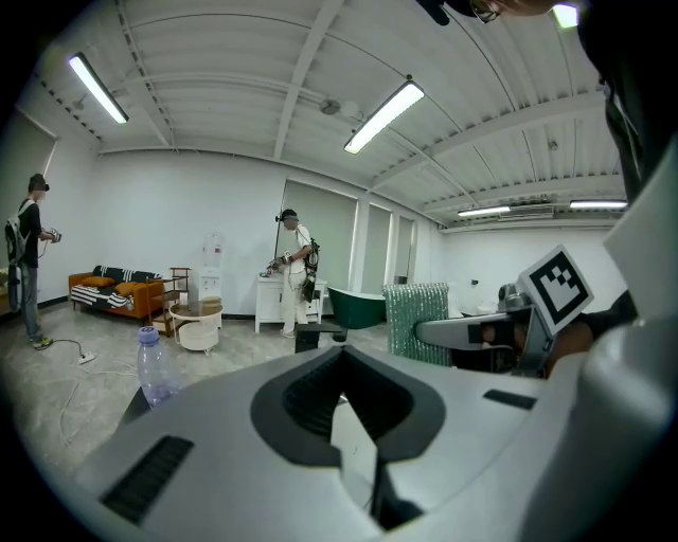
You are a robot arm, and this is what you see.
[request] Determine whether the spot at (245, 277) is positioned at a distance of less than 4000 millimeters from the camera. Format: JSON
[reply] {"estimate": true}
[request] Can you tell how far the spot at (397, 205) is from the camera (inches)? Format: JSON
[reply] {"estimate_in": 144.1}
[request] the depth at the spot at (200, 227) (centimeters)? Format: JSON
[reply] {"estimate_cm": 188.3}
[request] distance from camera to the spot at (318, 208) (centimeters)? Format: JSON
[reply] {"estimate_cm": 283.7}
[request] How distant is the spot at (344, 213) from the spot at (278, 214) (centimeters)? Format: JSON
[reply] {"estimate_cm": 131.2}
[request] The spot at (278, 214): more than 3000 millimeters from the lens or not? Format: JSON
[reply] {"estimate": false}
